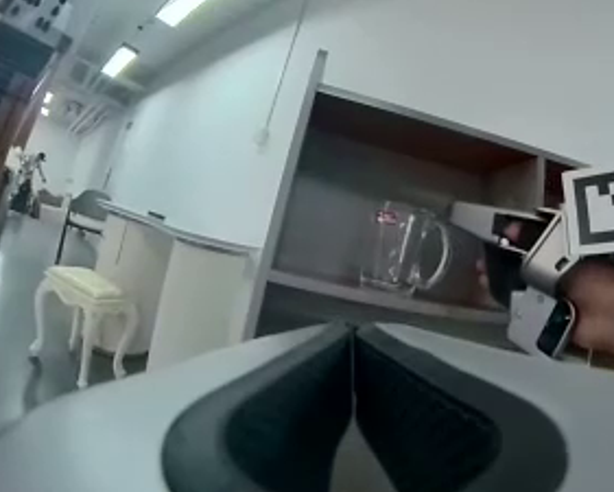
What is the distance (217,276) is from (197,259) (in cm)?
10.3

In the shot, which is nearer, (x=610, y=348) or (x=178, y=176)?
(x=610, y=348)

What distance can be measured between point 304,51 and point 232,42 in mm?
1122

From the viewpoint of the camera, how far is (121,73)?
12.235 ft

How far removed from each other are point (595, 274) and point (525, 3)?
4.122 ft

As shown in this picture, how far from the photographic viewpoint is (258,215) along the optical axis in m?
1.685

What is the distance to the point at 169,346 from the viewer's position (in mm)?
1278

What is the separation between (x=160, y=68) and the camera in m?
3.840

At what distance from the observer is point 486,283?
309 mm

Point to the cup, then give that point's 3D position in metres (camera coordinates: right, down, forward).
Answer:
(403, 250), at (0.107, 0.007, 0.363)

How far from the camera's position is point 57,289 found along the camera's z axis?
1.292 meters

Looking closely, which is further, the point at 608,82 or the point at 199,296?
the point at 199,296

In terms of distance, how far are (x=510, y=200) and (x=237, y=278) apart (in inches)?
45.00

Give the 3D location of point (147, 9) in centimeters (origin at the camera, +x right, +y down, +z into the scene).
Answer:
(-166.7, -221.4, 259.6)

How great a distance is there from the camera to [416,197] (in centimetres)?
48.3

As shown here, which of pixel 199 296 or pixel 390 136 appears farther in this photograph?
pixel 199 296

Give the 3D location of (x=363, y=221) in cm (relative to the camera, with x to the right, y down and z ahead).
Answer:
(8.3, -3.4, 48.3)

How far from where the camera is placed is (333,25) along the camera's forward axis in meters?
1.581
